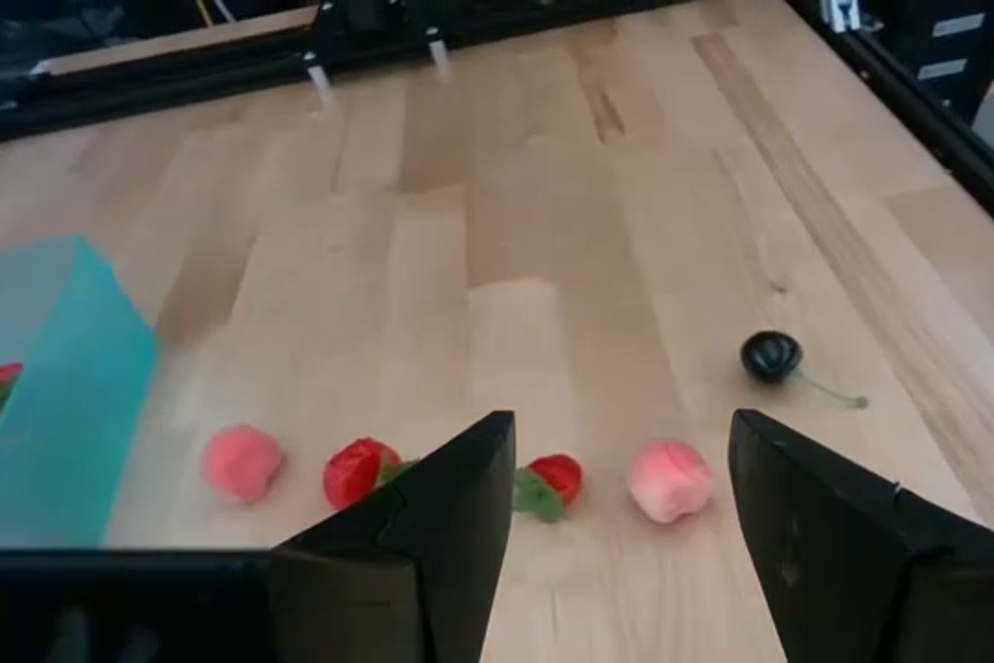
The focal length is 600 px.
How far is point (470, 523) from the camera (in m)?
0.08
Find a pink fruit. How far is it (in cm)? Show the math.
Position in the image: (672, 481)
Edges: (636, 503), (703, 458)
Apparent span = √((703 − 636)² + (503 − 458)²) = 81 px
True span ≈ 3.0 cm
Distance from the camera = focal length × true span ÷ apparent span = 600 × 3.0 ÷ 81 = 22.2 cm
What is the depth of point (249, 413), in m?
0.30
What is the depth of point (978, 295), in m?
0.28
